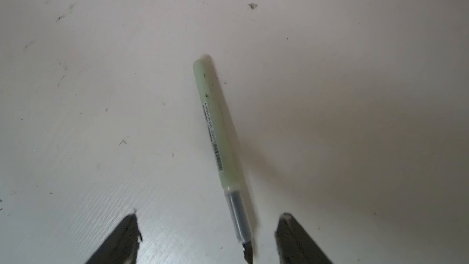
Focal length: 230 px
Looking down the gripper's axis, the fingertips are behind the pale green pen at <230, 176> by 5 centimetres.
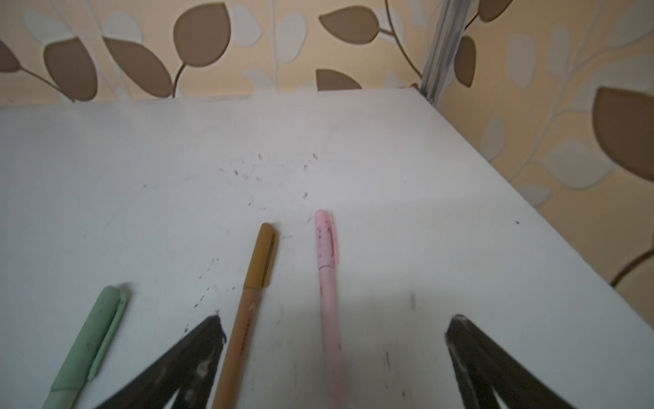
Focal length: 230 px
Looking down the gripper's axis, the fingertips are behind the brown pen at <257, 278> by 7 centimetres.
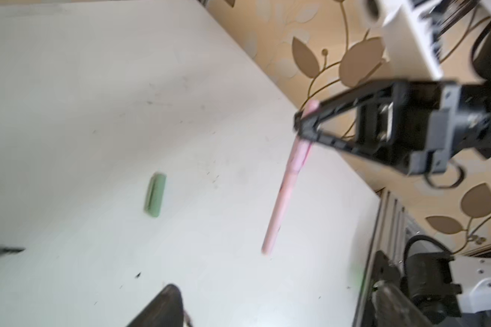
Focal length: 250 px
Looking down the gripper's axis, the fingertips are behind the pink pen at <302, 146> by 14 centimetres.
